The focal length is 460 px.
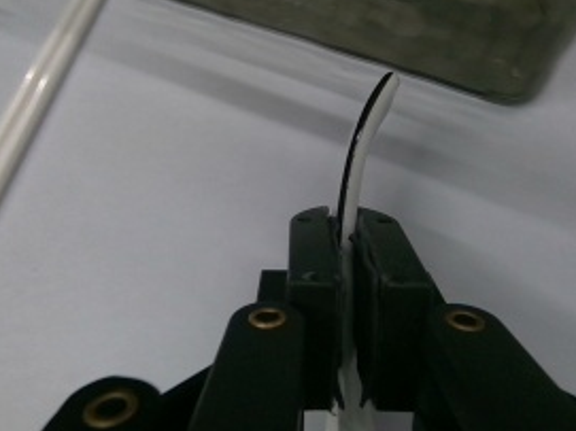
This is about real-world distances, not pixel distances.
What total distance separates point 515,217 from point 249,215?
0.231 ft

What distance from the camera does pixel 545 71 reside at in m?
0.124

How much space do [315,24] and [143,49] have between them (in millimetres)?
59

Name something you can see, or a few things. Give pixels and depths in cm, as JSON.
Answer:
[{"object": "white spoon", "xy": [362, 156], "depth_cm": 11.9}]

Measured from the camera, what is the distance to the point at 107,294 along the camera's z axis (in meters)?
0.126

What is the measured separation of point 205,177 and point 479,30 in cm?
8.4

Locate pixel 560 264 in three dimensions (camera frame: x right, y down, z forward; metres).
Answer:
(0.068, 0.012, 0.114)

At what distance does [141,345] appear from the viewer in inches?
4.70

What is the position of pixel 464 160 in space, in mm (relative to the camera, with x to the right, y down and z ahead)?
(49, -15, 127)

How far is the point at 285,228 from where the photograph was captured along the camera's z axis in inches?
4.97

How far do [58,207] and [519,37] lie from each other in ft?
0.444

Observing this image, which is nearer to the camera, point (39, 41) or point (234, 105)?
point (234, 105)

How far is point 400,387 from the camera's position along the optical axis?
7.4cm

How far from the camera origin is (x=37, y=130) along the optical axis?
0.149 m

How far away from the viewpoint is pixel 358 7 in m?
0.127

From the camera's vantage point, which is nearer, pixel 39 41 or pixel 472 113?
pixel 472 113

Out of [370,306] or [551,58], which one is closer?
[370,306]

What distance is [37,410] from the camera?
0.117 metres
